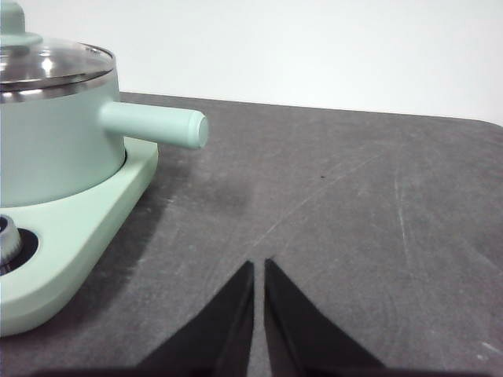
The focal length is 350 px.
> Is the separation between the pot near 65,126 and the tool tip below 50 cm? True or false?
true
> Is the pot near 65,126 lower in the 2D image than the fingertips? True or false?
false
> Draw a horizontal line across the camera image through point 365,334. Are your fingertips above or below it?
above
